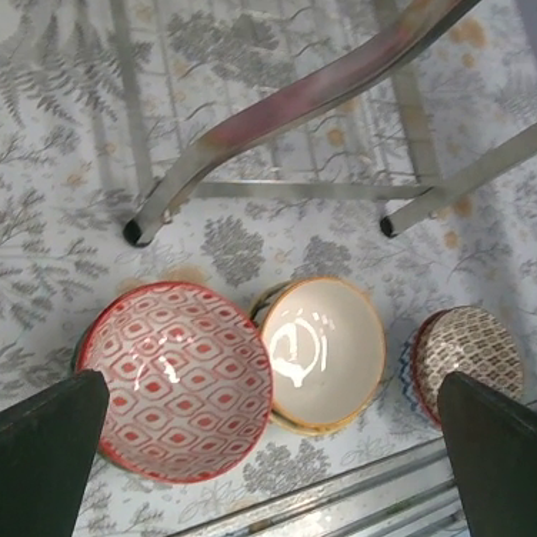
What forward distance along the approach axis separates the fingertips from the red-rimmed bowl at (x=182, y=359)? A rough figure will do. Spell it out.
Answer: five inches
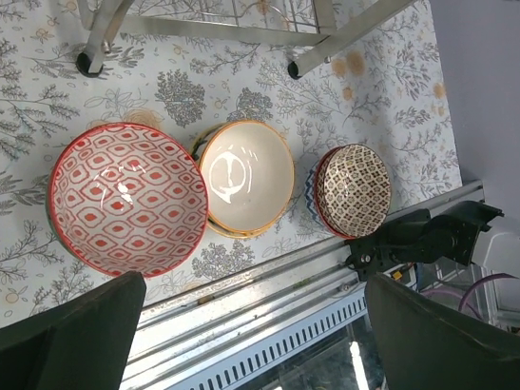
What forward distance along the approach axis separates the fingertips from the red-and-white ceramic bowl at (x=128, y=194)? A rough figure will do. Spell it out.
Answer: six inches
